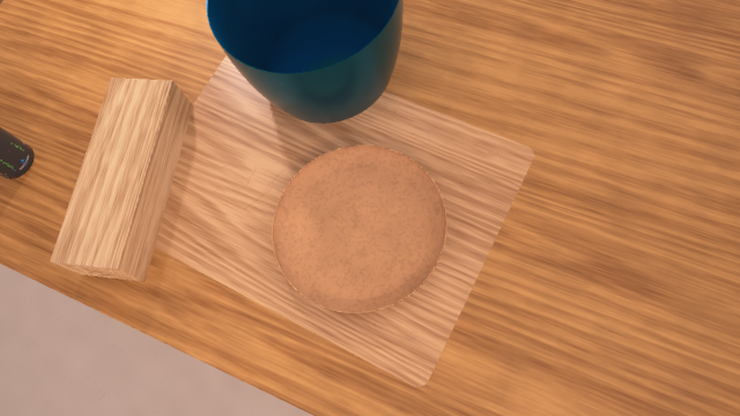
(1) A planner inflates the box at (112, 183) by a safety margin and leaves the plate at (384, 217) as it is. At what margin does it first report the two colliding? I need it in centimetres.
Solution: 15.0 cm.
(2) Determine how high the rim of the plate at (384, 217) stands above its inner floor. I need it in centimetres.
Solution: 1.5 cm.
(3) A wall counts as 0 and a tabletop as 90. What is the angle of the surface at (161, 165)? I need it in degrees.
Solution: 0 deg.
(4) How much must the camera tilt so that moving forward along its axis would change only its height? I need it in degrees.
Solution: 22 deg.
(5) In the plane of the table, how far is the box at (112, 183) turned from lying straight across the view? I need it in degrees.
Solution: 82 deg.
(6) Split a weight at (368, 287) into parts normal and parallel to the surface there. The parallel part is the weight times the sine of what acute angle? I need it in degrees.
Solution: 0 deg.
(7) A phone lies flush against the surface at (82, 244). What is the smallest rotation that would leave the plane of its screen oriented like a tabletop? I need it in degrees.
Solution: 0 deg.
